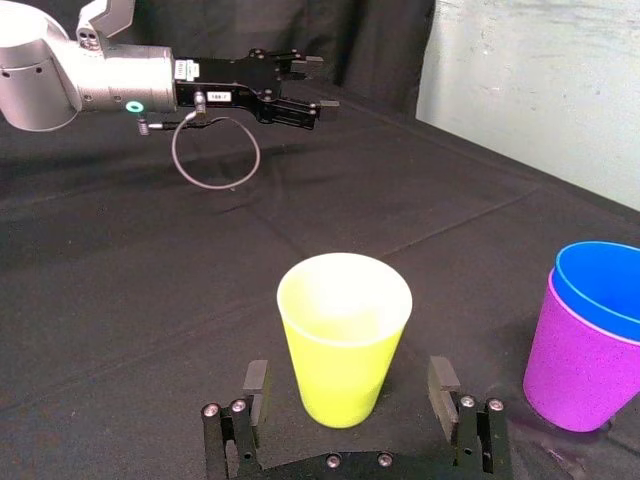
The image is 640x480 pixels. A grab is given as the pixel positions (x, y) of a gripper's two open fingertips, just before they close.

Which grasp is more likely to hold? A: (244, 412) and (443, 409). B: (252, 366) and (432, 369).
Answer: B

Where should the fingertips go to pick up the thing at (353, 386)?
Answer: [[260, 328], [425, 341]]

